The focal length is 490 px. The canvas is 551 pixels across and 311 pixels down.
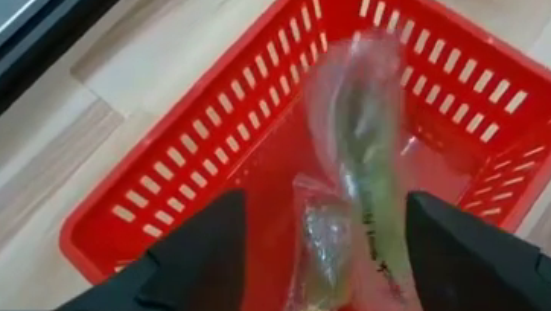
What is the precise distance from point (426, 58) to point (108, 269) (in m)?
0.14

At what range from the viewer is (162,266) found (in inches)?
2.79

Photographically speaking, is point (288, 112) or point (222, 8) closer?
point (288, 112)

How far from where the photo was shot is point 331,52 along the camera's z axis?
21.1 centimetres

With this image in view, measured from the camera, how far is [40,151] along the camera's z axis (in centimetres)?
23.8

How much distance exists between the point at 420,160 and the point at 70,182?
0.16 m

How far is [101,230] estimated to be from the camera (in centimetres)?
17.5

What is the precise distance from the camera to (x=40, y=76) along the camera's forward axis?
0.820 feet

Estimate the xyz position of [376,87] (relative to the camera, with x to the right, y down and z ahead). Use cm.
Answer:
(4.1, -2.7, 19.7)

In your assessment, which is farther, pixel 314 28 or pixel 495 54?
pixel 314 28

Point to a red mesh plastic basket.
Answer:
[172,212]

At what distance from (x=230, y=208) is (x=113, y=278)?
3.0 centimetres

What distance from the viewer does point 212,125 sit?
19.3 cm

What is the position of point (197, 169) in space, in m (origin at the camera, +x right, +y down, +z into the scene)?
(-0.032, 0.006, 0.205)

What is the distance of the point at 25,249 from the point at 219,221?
174 millimetres

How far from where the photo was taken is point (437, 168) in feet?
0.70

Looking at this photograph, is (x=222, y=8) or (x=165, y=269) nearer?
(x=165, y=269)

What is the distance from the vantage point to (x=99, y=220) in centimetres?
17.3
